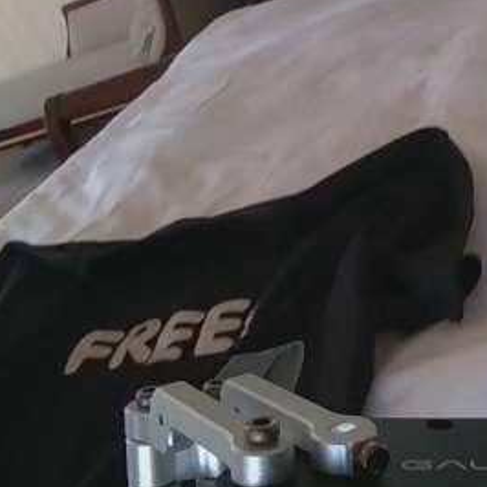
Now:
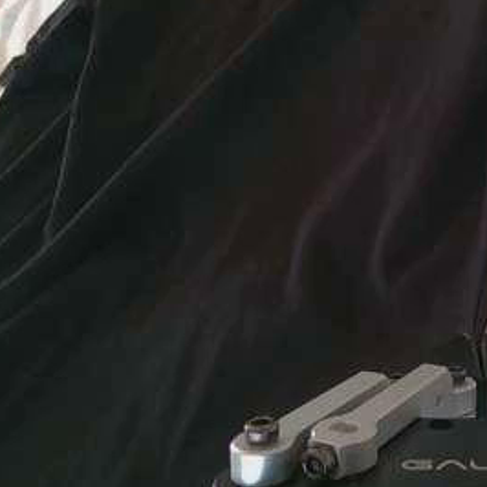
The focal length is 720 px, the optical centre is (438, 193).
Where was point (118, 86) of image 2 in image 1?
out of view
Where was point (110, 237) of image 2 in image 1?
out of view
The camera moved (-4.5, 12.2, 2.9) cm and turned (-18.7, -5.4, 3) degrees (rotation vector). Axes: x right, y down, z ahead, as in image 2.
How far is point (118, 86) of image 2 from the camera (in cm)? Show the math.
Match in image 1: out of view, so can't triangulate
Depth by eye ≈ 48.1 cm
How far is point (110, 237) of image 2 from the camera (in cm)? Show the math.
Match in image 1: out of view, so can't triangulate
Depth by eye ≈ 38.8 cm
